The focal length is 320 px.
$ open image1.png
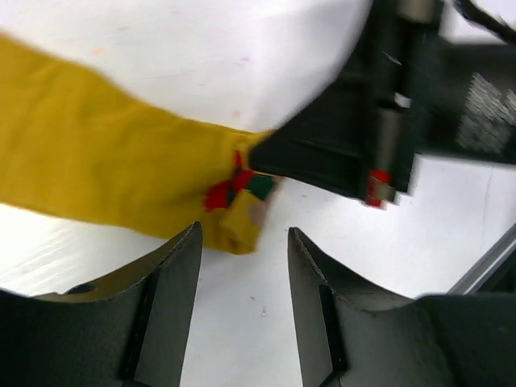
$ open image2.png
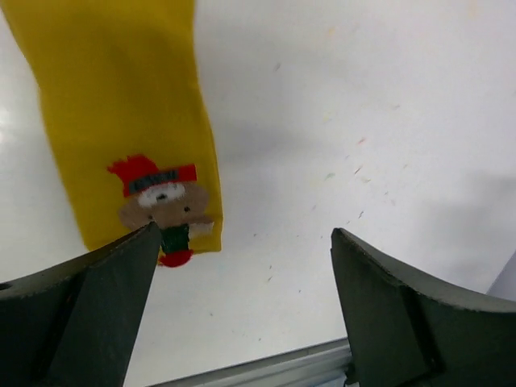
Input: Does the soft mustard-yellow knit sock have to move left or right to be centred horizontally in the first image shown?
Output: right
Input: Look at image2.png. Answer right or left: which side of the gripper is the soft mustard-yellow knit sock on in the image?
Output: left
